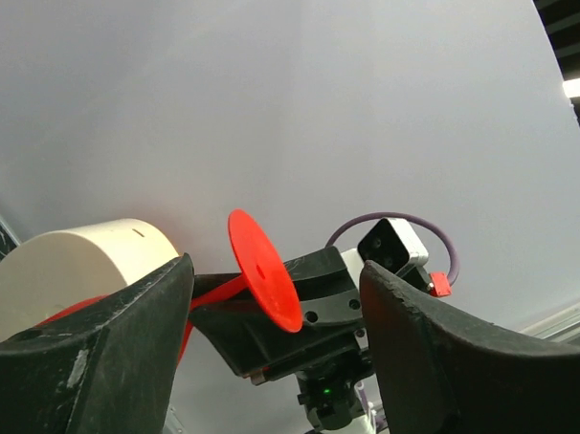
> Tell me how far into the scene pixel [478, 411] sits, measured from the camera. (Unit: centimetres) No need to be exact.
6 cm
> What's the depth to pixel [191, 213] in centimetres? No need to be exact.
68 cm
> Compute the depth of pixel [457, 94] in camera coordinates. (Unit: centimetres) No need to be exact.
61 cm
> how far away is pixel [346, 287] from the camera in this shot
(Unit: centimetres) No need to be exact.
28 cm
